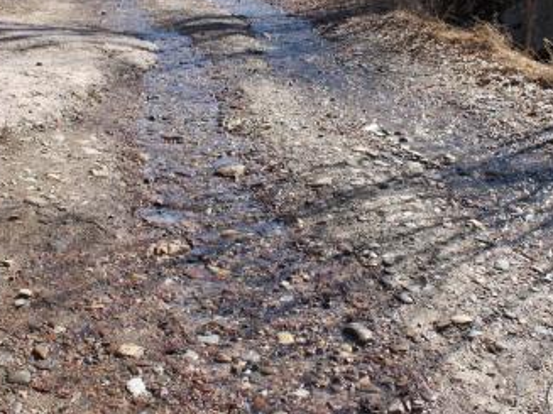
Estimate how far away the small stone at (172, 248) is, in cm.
364.8
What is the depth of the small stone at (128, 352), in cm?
287.7
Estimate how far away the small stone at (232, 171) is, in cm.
464.5
